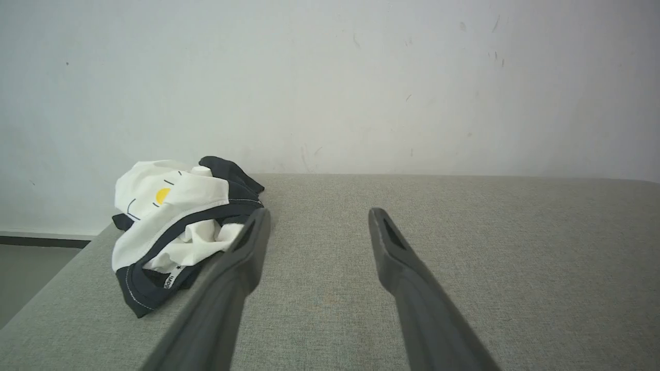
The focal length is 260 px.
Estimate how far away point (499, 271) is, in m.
0.26
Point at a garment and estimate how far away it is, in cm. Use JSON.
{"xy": [186, 205], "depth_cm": 27.5}
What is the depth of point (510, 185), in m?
0.43
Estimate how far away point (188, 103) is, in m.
0.57
